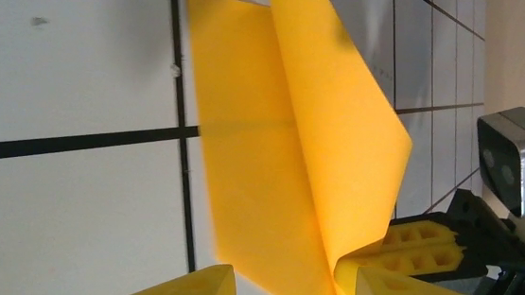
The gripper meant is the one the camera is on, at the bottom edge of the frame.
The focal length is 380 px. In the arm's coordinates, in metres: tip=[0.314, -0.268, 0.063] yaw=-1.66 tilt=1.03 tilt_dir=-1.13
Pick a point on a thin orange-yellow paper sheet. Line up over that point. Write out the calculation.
Thin orange-yellow paper sheet: pixel (306, 143)
Where the gripper would land: (161, 248)
Error right in the image ≈ 0.066 m
Error up in the image ≈ 0.035 m
Image right, in the arm's axes = (cos(yaw), sin(yaw)) = (cos(-1.66), sin(-1.66)) = (-0.089, -0.996)
Image up, in the arm's axes = (-sin(yaw), cos(yaw)) = (0.996, -0.089)
Move = error right * image right + error up * image up = 0.066 * (-0.089, -0.996) + 0.035 * (0.996, -0.089) = (0.029, -0.069) m
New position = tip + move = (0.314, -0.268) + (0.029, -0.069) = (0.343, -0.337) m
Length of the move = sqrt(0.029^2 + (-0.069)^2) = 0.075 m
Lined up to begin with (within 0.02 m)? 0.075 >= 0.02, so no
